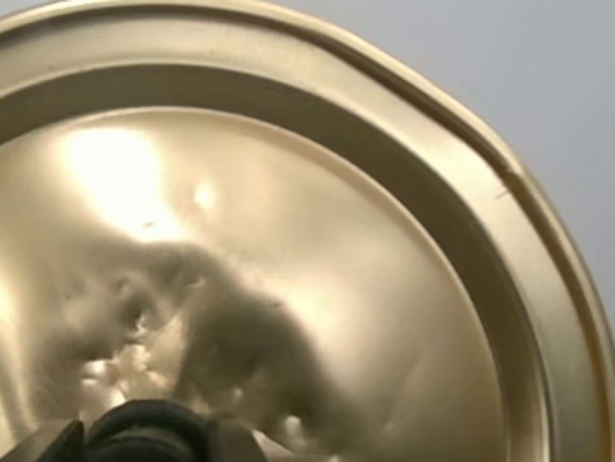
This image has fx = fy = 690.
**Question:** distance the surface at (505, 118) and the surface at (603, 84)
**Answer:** Straight line: 46 millimeters.

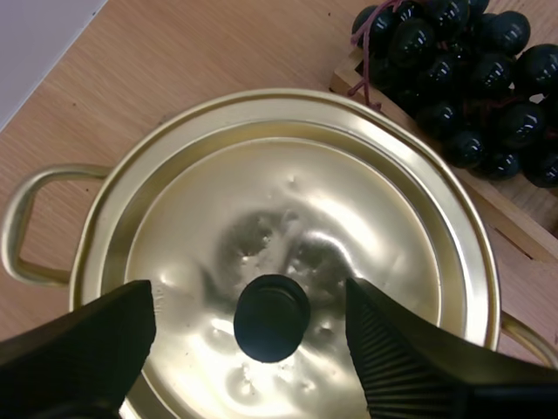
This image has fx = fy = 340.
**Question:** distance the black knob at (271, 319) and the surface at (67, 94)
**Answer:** Straight line: 206 millimeters.

